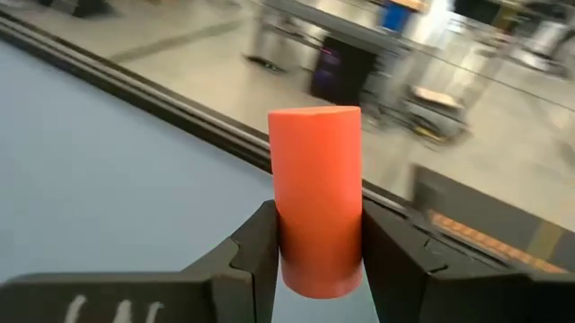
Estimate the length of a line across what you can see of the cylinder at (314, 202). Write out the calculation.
Real size: about 2.8 cm
Edge pixels: (276, 203), (361, 202)
Apparent size = sqrt((361 - 276)^2 + (203 - 202)^2) = 85 px
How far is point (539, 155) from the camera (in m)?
2.681
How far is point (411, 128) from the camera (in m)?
2.419
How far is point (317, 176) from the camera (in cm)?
8.6
